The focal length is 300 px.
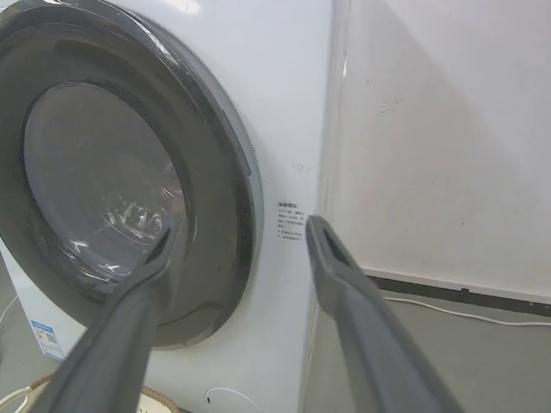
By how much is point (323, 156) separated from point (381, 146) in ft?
1.83

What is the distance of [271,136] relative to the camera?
312mm

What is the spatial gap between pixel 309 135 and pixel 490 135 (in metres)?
0.65

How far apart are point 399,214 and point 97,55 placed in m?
0.80

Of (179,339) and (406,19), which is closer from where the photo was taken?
(179,339)

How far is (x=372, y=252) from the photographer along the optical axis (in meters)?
0.92

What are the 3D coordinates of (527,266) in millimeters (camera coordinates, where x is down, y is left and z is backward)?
(156, -655, -834)

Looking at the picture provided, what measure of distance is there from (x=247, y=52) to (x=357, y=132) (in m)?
0.58

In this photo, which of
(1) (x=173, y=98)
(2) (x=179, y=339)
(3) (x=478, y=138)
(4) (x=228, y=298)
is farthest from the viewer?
(3) (x=478, y=138)

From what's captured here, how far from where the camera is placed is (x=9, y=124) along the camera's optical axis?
0.39m

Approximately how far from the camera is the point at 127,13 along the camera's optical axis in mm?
266

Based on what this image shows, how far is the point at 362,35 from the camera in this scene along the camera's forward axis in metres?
0.73

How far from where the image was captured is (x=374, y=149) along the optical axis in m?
0.81

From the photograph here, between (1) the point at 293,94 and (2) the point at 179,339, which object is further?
(2) the point at 179,339

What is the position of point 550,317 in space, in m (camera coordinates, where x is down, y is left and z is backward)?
(0.300, -0.740, -0.855)

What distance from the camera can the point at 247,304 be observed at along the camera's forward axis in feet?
1.33

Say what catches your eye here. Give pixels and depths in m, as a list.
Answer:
- wall (460, 143): 0.767 m

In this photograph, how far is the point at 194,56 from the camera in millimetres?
296
